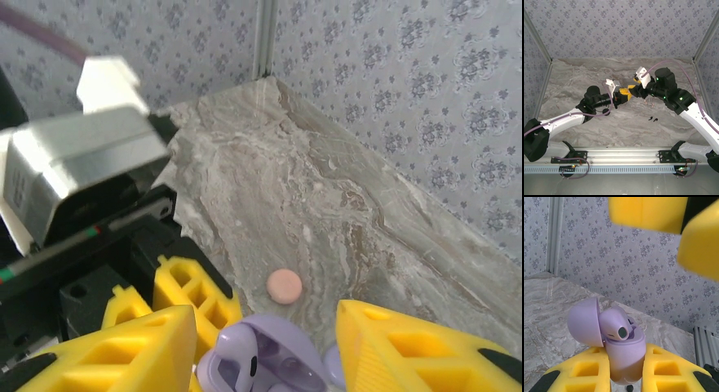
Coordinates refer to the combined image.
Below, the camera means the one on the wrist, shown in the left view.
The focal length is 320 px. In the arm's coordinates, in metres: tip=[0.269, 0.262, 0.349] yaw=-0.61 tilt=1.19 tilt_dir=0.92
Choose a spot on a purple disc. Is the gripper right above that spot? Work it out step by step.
Purple disc: pixel (333, 365)
Spot straight below the gripper: (254, 359)
Offset right in the picture ≈ 0.117 m
Offset up in the picture ≈ 0.072 m
Picture right, in the arm's axes = (cos(yaw), sin(yaw)) = (cos(-0.61), sin(-0.61)) = (0.820, -0.573)
Picture up, in the arm's axes = (-sin(yaw), cos(yaw)) = (0.573, 0.820)
Move = offset right * picture right + offset up * picture up = 0.117 * (0.820, -0.573) + 0.072 * (0.573, 0.820) = (0.137, -0.008) m
Goal = tip + move = (0.269, 0.262) + (0.137, -0.008) = (0.406, 0.254) m
Length of the move = sqrt(0.137^2 + (-0.008)^2) = 0.137 m
Lined up (within 0.02 m)? 0.137 >= 0.02, so no
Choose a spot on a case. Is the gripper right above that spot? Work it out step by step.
Case: pixel (281, 364)
Spot straight below the gripper: (254, 359)
Offset right in the picture ≈ 0.012 m
Offset up in the picture ≈ 0.001 m
Picture right, in the arm's axes = (cos(yaw), sin(yaw)) = (cos(-0.61), sin(-0.61)) = (0.820, -0.573)
Picture up, in the arm's axes = (-sin(yaw), cos(yaw)) = (0.573, 0.820)
Move = offset right * picture right + offset up * picture up = 0.012 * (0.820, -0.573) + 0.001 * (0.573, 0.820) = (0.010, -0.006) m
Goal = tip + move = (0.269, 0.262) + (0.010, -0.006) = (0.279, 0.256) m
Length of the move = sqrt(0.010^2 + (-0.006)^2) = 0.012 m
Lined up (within 0.02 m)? 0.012 < 0.02, so yes
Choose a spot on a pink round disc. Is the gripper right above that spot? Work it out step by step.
Pink round disc: pixel (285, 286)
Spot straight below the gripper: (254, 359)
Offset right in the picture ≈ 0.063 m
Offset up in the picture ≈ 0.172 m
Picture right, in the arm's axes = (cos(yaw), sin(yaw)) = (cos(-0.61), sin(-0.61)) = (0.820, -0.573)
Picture up, in the arm's axes = (-sin(yaw), cos(yaw)) = (0.573, 0.820)
Move = offset right * picture right + offset up * picture up = 0.063 * (0.820, -0.573) + 0.172 * (0.573, 0.820) = (0.150, 0.105) m
Goal = tip + move = (0.269, 0.262) + (0.150, 0.105) = (0.419, 0.367) m
Length of the move = sqrt(0.150^2 + 0.105^2) = 0.183 m
Lined up (within 0.02 m)? 0.183 >= 0.02, so no
